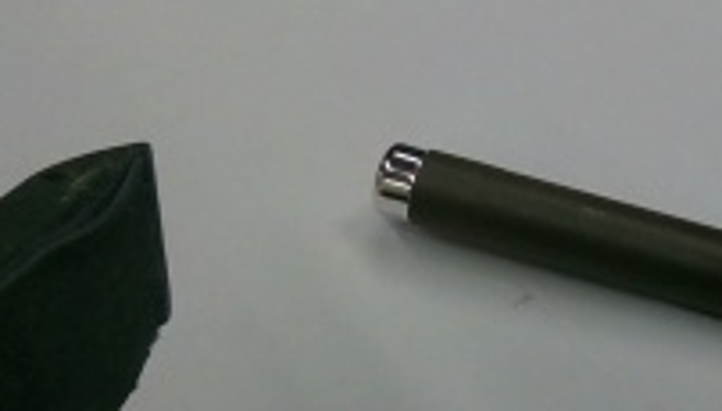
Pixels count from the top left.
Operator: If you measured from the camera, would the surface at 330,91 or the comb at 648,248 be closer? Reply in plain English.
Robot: The comb at 648,248, by the look of it.
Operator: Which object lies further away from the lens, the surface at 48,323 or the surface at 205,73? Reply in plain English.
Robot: It would be the surface at 205,73.
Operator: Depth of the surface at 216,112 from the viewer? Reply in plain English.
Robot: The depth is 0.232 meters.
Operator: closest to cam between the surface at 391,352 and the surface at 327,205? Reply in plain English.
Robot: The surface at 391,352 is closest.
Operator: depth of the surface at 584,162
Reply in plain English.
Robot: That's 0.205 meters.
